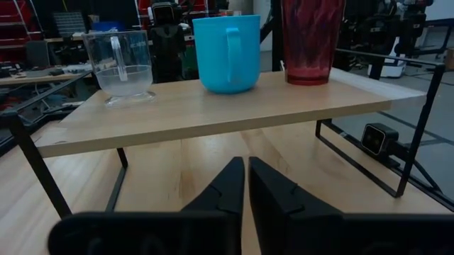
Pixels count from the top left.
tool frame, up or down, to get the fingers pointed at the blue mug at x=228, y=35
up

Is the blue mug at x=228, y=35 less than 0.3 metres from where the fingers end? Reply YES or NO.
YES

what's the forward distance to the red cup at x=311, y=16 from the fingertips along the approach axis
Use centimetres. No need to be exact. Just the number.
23

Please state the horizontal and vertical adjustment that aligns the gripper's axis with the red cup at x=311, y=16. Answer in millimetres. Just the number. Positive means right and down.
94, -92

